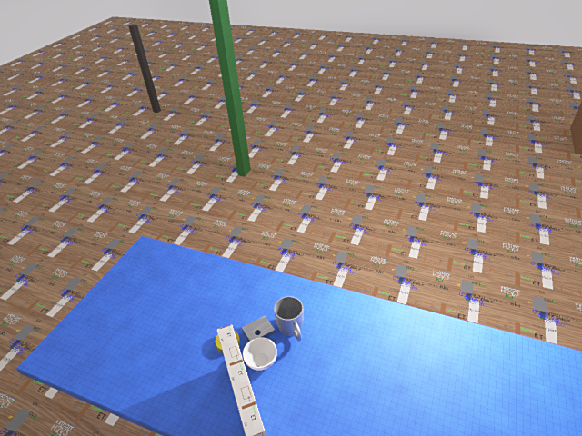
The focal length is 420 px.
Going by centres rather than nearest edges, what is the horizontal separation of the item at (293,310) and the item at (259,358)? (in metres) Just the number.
0.121

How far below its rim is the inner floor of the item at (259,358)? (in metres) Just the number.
0.034

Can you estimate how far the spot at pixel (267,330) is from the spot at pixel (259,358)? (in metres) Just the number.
0.075

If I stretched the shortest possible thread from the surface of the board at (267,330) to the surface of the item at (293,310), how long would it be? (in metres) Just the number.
0.011

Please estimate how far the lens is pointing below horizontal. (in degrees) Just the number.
41

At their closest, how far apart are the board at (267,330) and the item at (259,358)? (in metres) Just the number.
0.010

